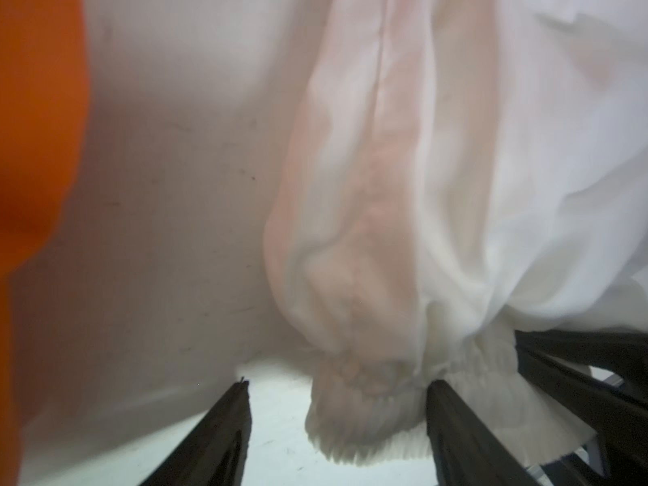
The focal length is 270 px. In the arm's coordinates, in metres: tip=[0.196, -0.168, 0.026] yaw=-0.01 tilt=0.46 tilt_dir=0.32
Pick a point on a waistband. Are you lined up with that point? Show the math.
Waistband: pixel (361, 403)
Spot straight below the gripper: (343, 393)
Error right in the picture ≈ 0.002 m
Error up in the picture ≈ 0.003 m
Picture right, in the arm's axes = (cos(yaw), sin(yaw)) = (cos(-0.01), sin(-0.01)) = (1.000, -0.010)
Picture up, in the arm's axes = (-sin(yaw), cos(yaw)) = (0.010, 1.000)
Move = error right * picture right + error up * picture up = 0.002 * (1.000, -0.010) + 0.003 * (0.010, 1.000) = (0.002, 0.003) m
Goal = tip + move = (0.196, -0.168) + (0.002, 0.003) = (0.198, -0.165) m
Length of the move = sqrt(0.002^2 + 0.003^2) = 0.004 m
Lined up (within 0.02 m)? 0.004 < 0.02, so yes
